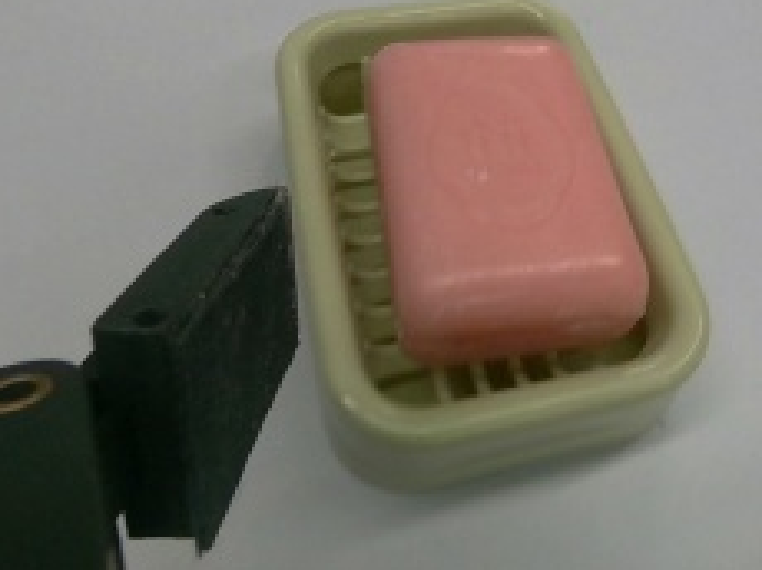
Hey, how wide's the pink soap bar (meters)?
The pink soap bar: about 0.050 m.

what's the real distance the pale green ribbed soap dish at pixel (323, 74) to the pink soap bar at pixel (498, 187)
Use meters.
I'd say 0.071 m.

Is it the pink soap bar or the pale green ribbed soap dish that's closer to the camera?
The nearer one is the pink soap bar.

